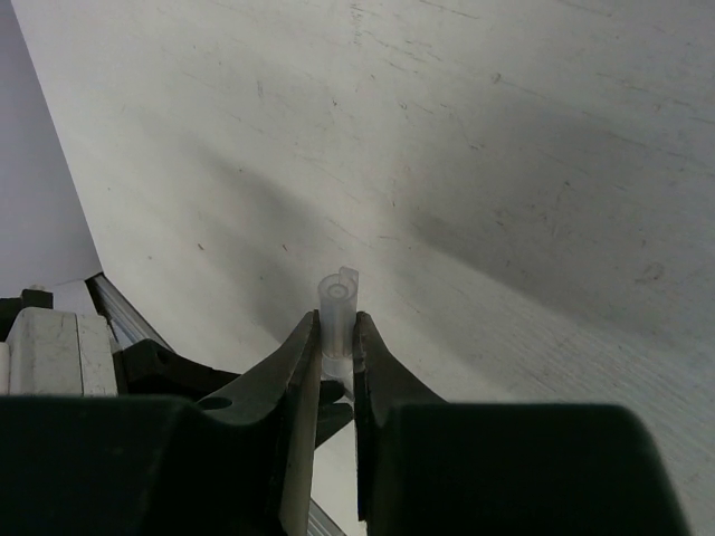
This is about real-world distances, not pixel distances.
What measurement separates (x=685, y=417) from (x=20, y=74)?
22.90 inches

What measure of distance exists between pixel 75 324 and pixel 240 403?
0.304ft

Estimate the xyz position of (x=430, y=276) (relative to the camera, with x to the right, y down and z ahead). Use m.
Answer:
(0.029, 0.001, 0.175)

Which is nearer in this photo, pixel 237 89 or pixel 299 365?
pixel 299 365

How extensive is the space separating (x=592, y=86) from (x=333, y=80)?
92 mm

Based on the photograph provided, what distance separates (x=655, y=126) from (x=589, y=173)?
19 mm

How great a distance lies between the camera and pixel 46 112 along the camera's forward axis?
0.465 metres

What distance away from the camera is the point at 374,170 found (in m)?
0.171

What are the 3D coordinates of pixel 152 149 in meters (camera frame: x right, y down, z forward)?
(-0.142, -0.087, 0.300)

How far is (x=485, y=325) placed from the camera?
0.168m

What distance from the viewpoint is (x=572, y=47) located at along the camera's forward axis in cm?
10.8

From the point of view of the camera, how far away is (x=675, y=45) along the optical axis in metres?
0.095

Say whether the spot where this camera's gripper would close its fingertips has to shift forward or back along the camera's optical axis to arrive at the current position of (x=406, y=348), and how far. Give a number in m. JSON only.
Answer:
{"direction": "forward", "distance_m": 0.057}

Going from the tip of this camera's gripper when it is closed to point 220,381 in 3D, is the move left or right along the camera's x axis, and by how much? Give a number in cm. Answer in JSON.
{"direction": "left", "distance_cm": 6.3}

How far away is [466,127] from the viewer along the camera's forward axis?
0.449ft

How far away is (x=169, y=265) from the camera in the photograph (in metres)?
0.380

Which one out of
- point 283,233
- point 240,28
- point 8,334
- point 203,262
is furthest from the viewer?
point 203,262

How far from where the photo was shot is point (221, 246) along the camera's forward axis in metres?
0.292

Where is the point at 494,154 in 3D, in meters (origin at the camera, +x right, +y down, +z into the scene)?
(0.042, -0.037, 0.134)

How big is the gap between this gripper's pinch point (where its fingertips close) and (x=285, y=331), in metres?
0.141

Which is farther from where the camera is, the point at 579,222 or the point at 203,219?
the point at 203,219

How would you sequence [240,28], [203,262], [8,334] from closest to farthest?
[8,334] → [240,28] → [203,262]

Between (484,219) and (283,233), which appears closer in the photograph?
(484,219)

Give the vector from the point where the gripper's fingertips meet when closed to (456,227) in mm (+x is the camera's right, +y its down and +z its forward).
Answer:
(41, -34, 7)

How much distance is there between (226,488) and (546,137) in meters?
0.117

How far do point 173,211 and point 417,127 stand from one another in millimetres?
233

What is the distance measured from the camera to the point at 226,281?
312 millimetres
